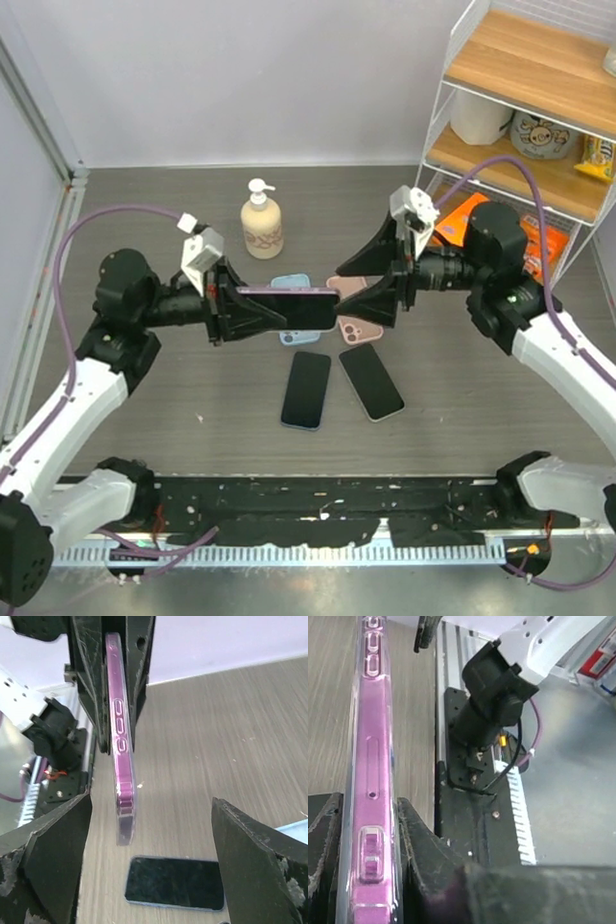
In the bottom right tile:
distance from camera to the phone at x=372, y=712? around 101mm
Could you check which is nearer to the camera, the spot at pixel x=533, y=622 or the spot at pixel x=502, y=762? the spot at pixel x=533, y=622
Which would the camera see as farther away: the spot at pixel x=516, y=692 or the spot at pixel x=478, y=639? the spot at pixel x=478, y=639
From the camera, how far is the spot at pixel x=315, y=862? around 81mm
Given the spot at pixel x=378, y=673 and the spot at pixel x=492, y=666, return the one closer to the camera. the spot at pixel x=378, y=673
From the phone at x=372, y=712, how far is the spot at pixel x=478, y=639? around 781mm
